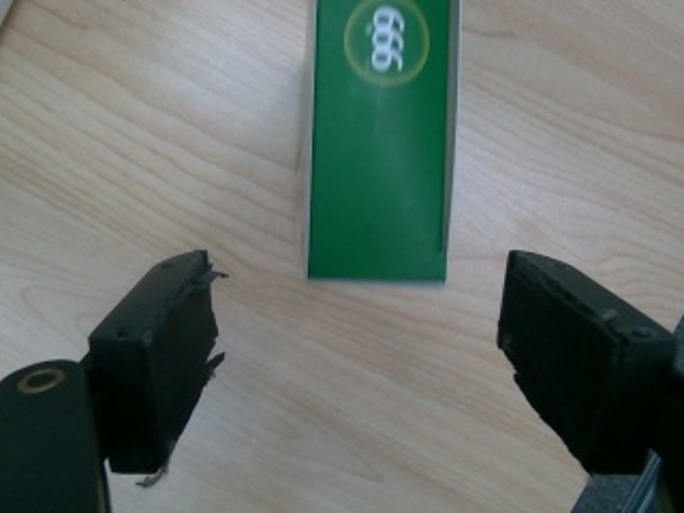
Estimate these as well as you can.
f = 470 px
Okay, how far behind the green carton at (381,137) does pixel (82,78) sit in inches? 5.0 in
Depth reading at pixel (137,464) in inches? 2.9 in
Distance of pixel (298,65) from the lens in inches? 8.8 in
